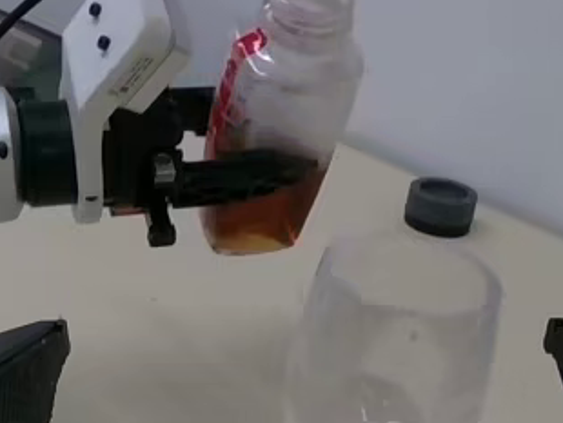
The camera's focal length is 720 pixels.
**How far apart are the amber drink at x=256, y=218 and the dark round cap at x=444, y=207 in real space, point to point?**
Around 314 mm.

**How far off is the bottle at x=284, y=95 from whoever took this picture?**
Around 312 mm.

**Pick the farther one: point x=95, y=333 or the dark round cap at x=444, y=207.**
The dark round cap at x=444, y=207.

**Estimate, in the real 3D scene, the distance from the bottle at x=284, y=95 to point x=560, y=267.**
Around 391 mm.

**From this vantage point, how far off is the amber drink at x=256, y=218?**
Around 359 mm.

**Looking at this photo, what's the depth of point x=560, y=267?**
Around 612 mm.

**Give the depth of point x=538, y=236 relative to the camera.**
Around 663 mm.

